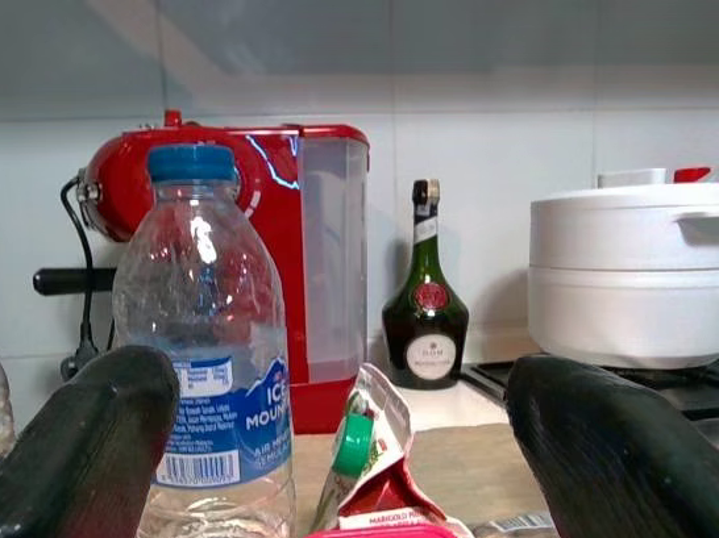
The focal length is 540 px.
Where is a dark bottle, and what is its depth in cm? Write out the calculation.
Position in the image: (424, 318)
Opposite edges: (425, 180), (425, 388)
Apparent size = 388 - 180 = 208 px
Physical size ≈ 23.1 cm
Distance from the camera = focal length × physical size / apparent size = 540 × 23.1 / 208 = 60.0 cm
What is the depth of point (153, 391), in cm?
8.5
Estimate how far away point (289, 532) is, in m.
0.20
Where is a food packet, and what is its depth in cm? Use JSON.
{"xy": [369, 492], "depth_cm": 22.3}
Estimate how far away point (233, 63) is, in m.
0.61
